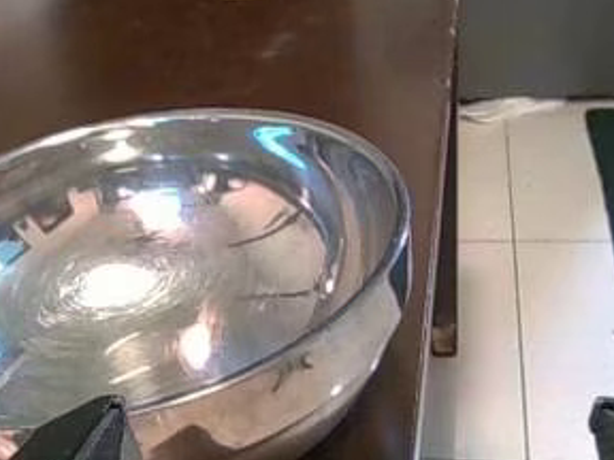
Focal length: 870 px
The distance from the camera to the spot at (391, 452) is 25cm.
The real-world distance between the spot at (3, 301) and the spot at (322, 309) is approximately 11cm.
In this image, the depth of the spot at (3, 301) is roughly 28cm.
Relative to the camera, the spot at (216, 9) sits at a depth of 66cm.
